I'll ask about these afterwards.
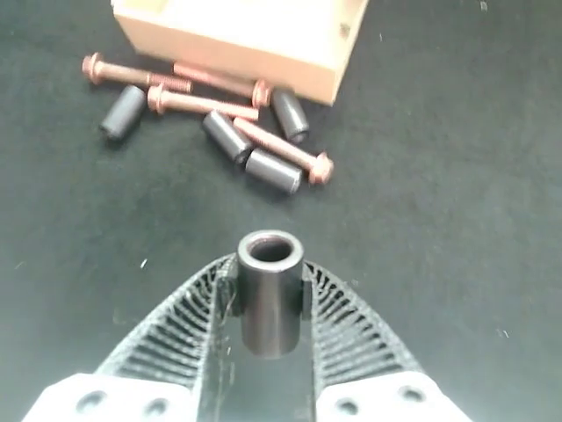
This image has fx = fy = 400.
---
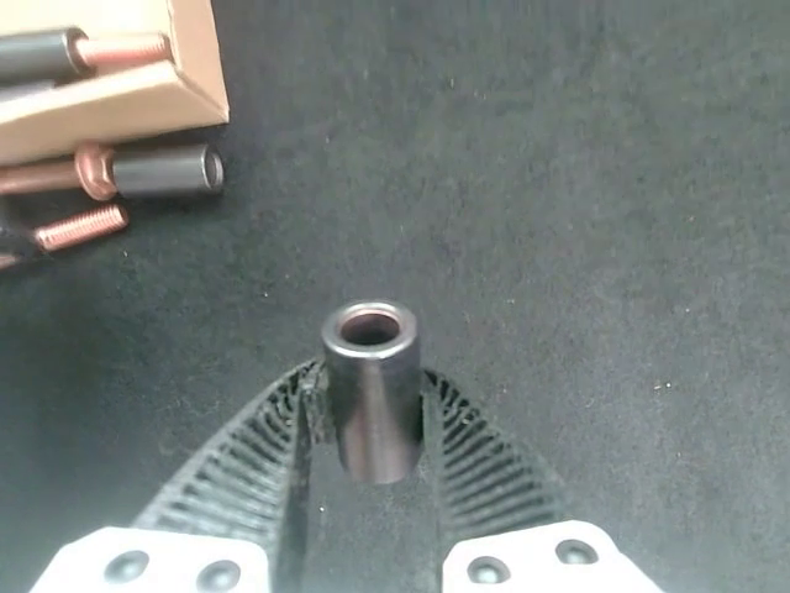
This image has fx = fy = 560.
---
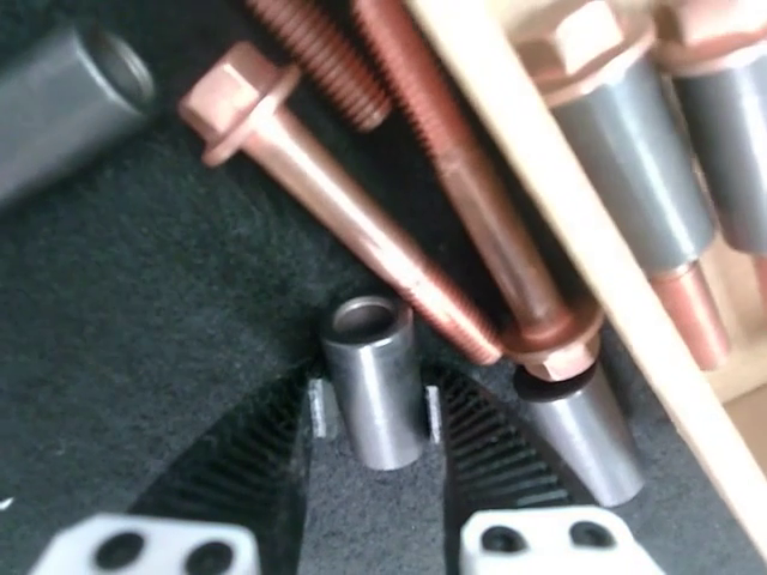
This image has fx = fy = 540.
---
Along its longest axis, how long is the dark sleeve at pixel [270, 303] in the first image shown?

about 40 mm

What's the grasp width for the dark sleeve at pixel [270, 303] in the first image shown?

about 19 mm

